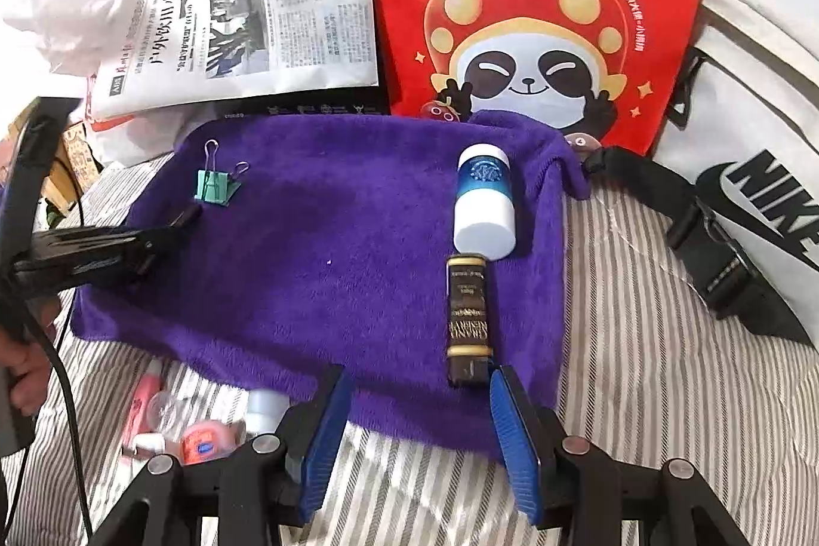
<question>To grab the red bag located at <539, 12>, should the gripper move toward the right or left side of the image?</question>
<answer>right</answer>
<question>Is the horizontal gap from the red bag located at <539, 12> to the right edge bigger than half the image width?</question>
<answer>no</answer>
